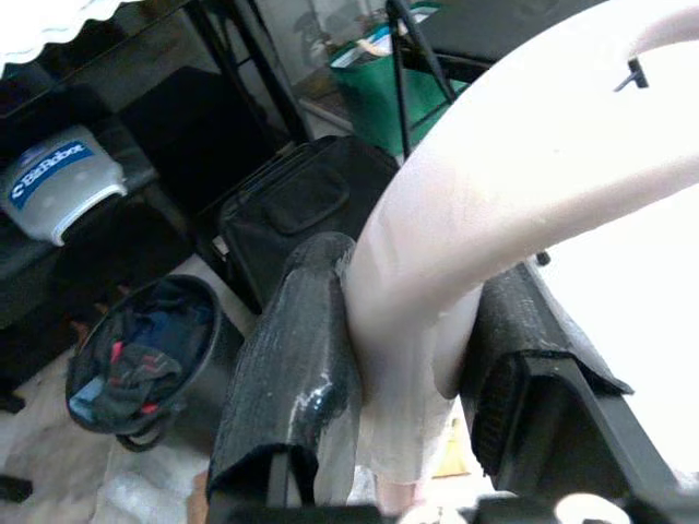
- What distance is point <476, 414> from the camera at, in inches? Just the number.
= 2.7
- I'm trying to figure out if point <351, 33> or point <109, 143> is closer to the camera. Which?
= point <109, 143>
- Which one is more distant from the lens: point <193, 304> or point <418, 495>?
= point <193, 304>
